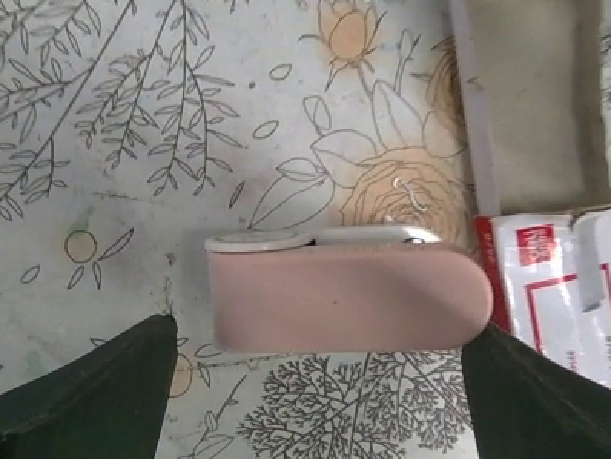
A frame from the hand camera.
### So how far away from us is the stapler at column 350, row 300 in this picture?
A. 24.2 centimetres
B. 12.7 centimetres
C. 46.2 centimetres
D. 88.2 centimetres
B.

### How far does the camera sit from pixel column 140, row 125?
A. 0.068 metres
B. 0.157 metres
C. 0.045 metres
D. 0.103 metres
B.

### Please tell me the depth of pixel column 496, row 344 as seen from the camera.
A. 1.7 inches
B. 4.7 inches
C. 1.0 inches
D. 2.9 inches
B.

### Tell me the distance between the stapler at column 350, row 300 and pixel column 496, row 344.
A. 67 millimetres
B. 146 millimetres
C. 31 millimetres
C.

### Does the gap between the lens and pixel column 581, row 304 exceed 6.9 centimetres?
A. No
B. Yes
B.

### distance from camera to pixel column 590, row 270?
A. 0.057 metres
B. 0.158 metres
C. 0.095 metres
B.

